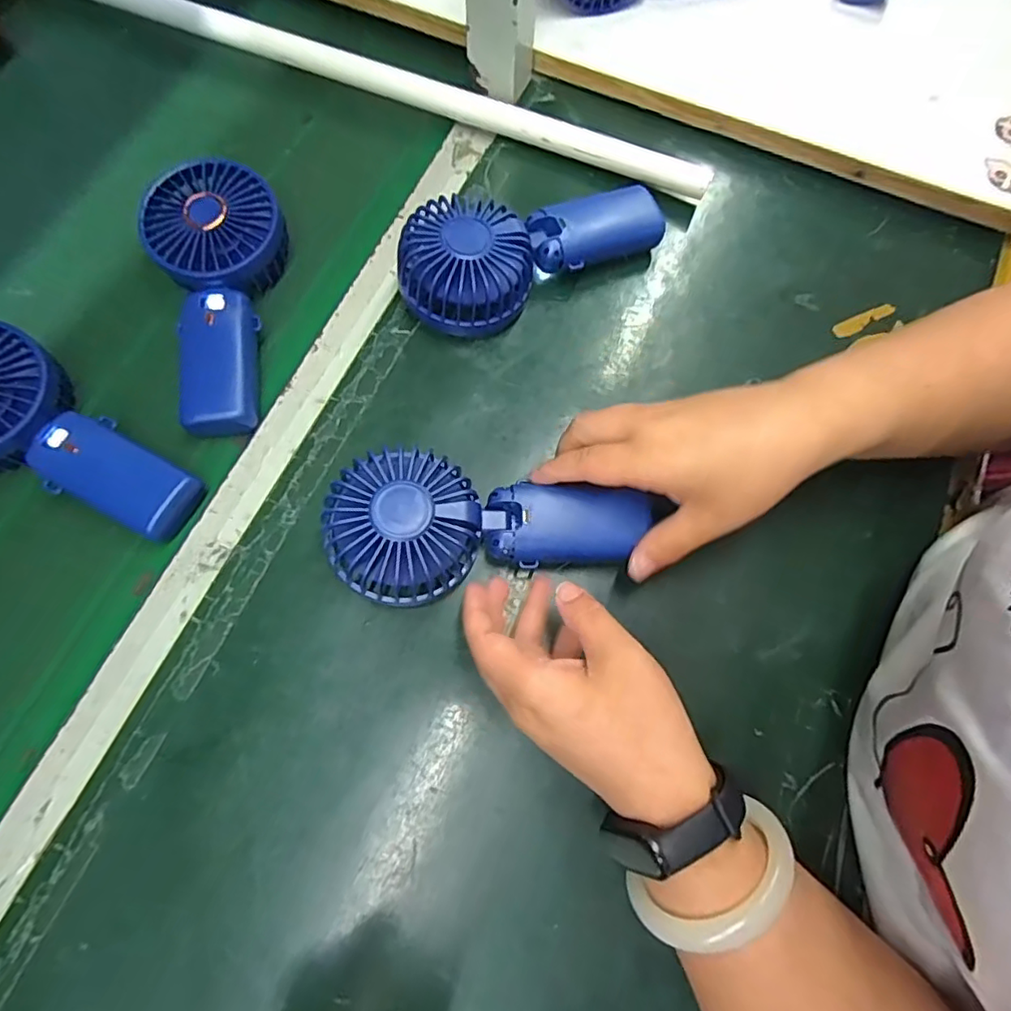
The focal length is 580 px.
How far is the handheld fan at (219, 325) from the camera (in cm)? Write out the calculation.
Endpoints: (191, 162), (250, 434)
Actual size: about 18.3 cm
Apparent size = sqrt((250 - 191)^2 + (434 - 162)^2) = 278 px
Distance = focal length * actual size / apparent size = 580 * 18.3 / 278 = 38.2 cm
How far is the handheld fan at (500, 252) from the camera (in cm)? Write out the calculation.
Endpoints: (396, 252), (662, 239)
Actual size: about 18.0 cm
Apparent size = sqrt((662 - 396)^2 + (252 - 239)^2) = 266 px
Distance = focal length * actual size / apparent size = 580 * 18.0 / 266 = 39.2 cm
